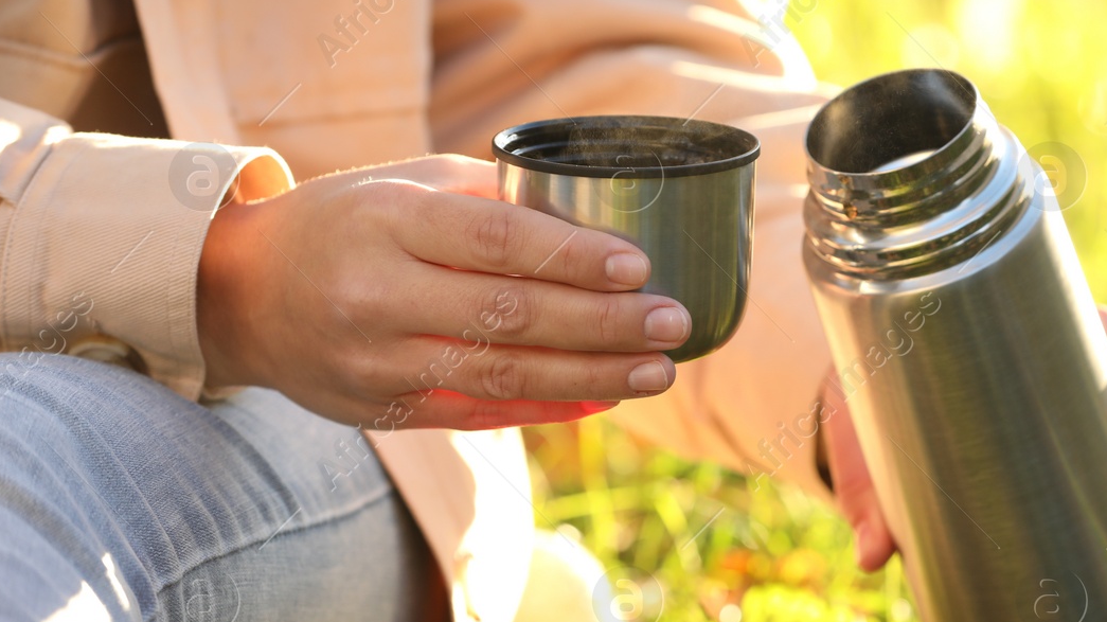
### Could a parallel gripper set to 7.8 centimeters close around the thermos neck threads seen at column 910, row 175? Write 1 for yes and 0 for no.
1

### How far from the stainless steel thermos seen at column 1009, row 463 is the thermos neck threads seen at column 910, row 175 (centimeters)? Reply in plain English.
The distance separating the thermos neck threads seen at column 910, row 175 and the stainless steel thermos seen at column 1009, row 463 is roughly 8.5 centimeters.

